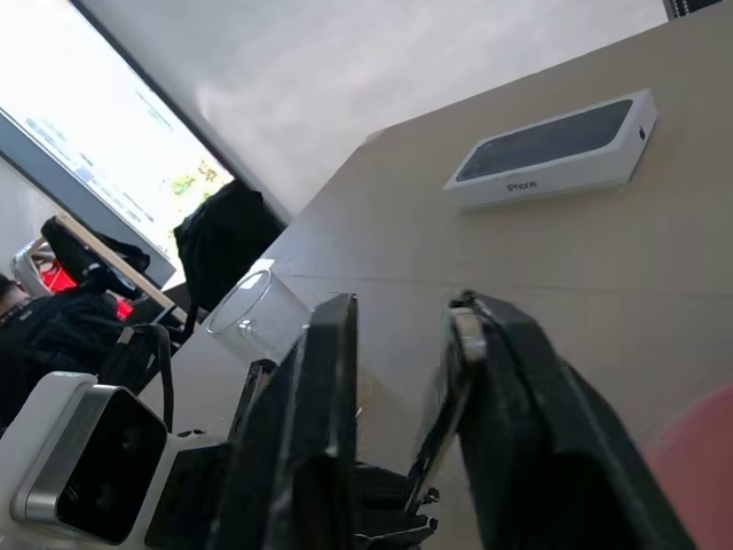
Q1. How much distance separates the camera from point (512,350)?
(a) 4 cm
(b) 7 cm
A1. (b)

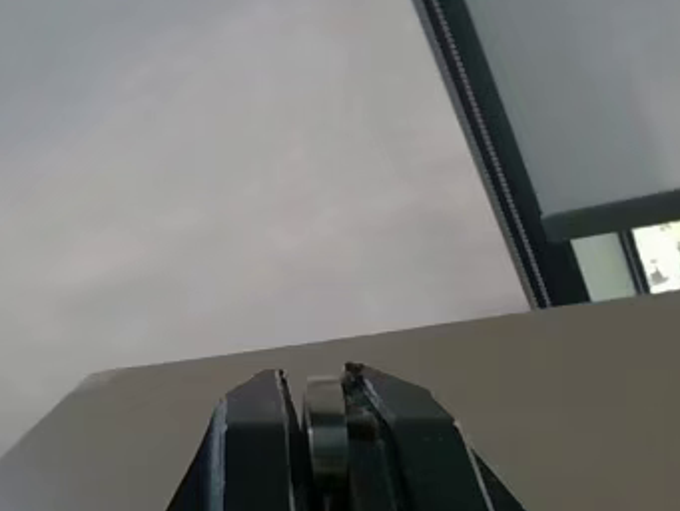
Q2. How much distance separates the camera from point (389,6)?
(a) 81 cm
(b) 157 cm
A2. (a)

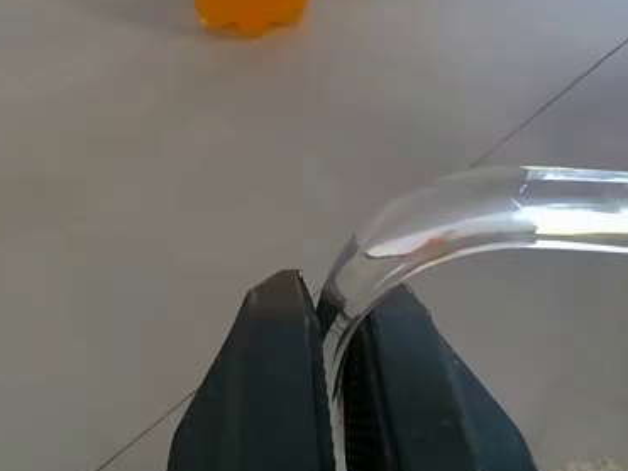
Q3. How much distance separates the camera from point (495,160)?
(a) 46 cm
(b) 15 cm
(c) 80 cm
(d) 26 cm
A3. (d)

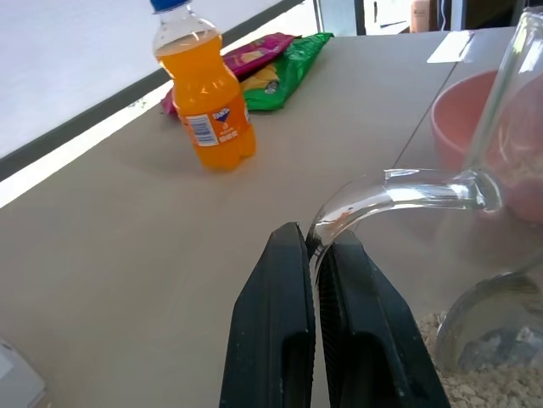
Q4. How much distance separates the camera from point (357,14)?
(a) 214 cm
(b) 125 cm
A4. (b)

